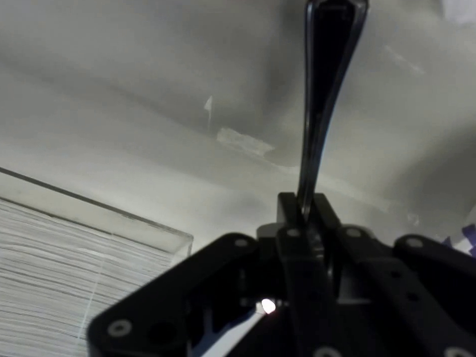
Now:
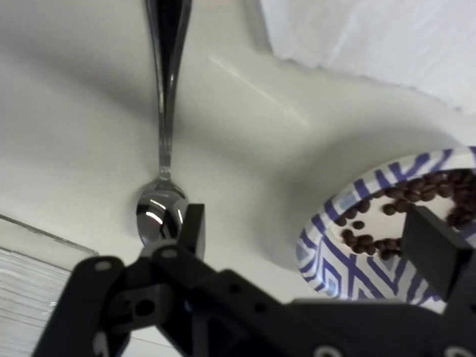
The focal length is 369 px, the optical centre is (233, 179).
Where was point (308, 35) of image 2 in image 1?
out of view
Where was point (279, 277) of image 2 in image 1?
hidden
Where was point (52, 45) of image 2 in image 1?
[141, 25]
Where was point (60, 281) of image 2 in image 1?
[157, 263]
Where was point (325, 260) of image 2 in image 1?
hidden
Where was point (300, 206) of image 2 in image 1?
[434, 199]
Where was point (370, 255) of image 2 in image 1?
out of view
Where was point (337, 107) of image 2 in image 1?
out of view
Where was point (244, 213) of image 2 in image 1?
[359, 205]
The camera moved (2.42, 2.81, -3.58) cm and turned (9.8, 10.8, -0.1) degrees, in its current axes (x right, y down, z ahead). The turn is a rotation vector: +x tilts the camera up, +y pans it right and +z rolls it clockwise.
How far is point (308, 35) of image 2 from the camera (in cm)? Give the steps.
Same point in image 1: out of view, so can't triangulate
Estimated depth ~ 16.2 cm
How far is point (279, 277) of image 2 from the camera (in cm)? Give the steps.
Same point in image 1: hidden, so can't triangulate
Estimated depth ~ 30.4 cm
